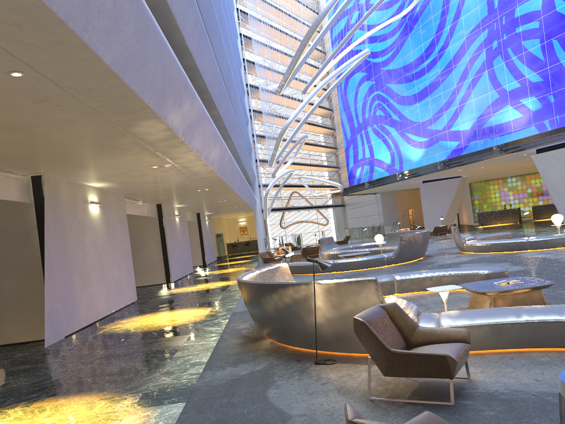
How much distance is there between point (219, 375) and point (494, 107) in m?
27.3

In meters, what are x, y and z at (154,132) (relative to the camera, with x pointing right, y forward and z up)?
(-2.03, 7.79, 1.53)

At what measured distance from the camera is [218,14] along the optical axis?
2161cm

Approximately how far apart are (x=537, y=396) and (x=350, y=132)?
1691 inches

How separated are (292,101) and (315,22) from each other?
38.7 metres

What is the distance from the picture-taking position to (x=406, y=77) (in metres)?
36.1

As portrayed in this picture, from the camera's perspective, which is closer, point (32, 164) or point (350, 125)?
point (32, 164)

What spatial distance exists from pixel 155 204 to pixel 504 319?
17.6 metres

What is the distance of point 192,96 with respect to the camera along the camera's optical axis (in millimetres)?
8266

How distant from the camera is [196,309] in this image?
11890 millimetres

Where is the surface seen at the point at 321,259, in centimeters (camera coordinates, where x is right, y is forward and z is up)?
(189, 2345, -149)

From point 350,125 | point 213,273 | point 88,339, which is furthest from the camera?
point 350,125

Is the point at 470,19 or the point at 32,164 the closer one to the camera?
the point at 32,164

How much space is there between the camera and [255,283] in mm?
6814

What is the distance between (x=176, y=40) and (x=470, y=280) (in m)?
8.99

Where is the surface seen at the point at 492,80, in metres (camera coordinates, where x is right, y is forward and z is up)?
(12.12, 28.16, 8.51)

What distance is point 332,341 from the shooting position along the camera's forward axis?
6.08 meters

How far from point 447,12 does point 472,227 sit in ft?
51.5

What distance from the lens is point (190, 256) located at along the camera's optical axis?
26.2 metres

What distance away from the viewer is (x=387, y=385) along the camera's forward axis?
16.0 ft

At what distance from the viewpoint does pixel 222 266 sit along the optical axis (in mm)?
28377

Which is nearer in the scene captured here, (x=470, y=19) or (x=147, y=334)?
(x=147, y=334)

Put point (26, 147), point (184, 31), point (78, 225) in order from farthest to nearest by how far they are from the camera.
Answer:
point (78, 225)
point (184, 31)
point (26, 147)
